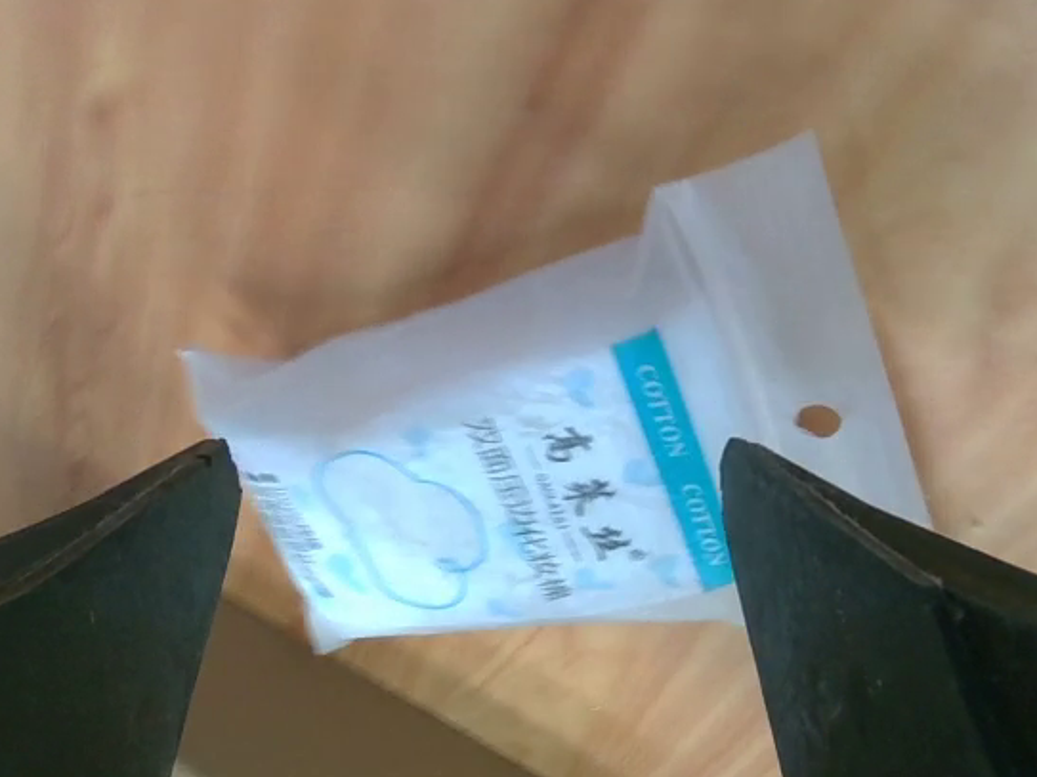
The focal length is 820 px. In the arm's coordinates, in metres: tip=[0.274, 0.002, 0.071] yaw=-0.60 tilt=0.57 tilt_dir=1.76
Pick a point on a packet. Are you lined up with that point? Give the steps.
Packet: at (478, 447)
Where the gripper would land: (519, 379)
Error right in the image ≈ -0.008 m
Error up in the image ≈ -0.018 m
Image right, in the arm's axes = (cos(yaw), sin(yaw)) = (cos(-0.60), sin(-0.60)) = (0.825, -0.565)
Image up, in the arm's axes = (-sin(yaw), cos(yaw)) = (0.565, 0.825)
Move = error right × image right + error up × image up = -0.008 × (0.825, -0.565) + (-0.018) × (0.565, 0.825) = (-0.017, -0.010) m
Target = tip + move = (0.274, 0.002) + (-0.017, -0.010) = (0.257, -0.008) m
Length of the move = √((-0.017)² + (-0.010)²) = 0.01972 m
Lined up (within 0.02 m)? 0.01972 < 0.02, so yes
